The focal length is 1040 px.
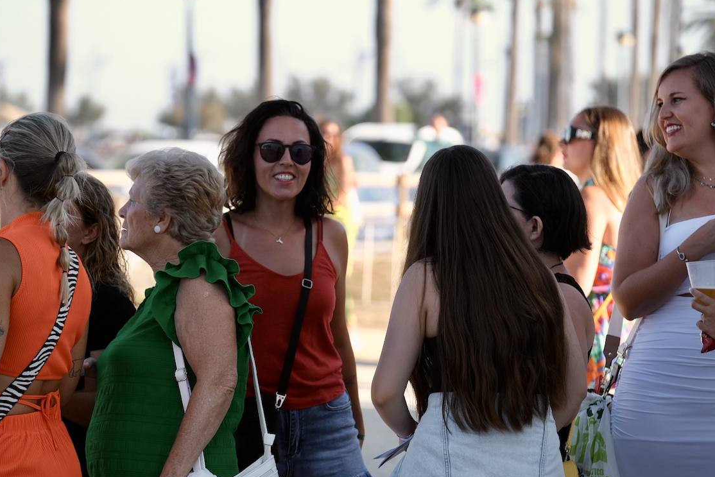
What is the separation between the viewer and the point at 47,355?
285 centimetres

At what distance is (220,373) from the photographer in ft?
9.57

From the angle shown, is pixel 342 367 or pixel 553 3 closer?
pixel 342 367

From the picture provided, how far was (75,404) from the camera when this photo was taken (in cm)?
330

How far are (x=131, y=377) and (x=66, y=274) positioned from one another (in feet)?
1.14

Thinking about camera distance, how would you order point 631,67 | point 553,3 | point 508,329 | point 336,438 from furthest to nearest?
1. point 631,67
2. point 553,3
3. point 336,438
4. point 508,329

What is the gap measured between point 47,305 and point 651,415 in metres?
1.99

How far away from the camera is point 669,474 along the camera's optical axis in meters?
3.46

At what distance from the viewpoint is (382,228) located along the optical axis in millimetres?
20356

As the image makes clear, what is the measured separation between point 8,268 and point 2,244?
73 mm

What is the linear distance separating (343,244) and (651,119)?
124 centimetres

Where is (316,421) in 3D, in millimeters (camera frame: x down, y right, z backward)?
(657, -146, -3735)

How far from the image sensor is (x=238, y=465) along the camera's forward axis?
344 centimetres

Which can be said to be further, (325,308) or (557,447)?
(325,308)

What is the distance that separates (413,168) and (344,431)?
1938 cm

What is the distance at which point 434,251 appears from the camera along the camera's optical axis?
291 cm

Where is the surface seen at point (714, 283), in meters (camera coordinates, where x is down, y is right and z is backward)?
(0.13, 1.03, -3.03)

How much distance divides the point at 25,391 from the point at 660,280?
6.76 ft

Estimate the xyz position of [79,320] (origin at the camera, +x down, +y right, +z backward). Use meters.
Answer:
(0.24, -0.81, -3.01)

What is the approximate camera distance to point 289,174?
3885mm

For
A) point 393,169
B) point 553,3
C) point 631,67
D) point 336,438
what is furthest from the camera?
point 631,67

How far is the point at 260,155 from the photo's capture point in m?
3.91

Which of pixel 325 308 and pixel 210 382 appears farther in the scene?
pixel 325 308
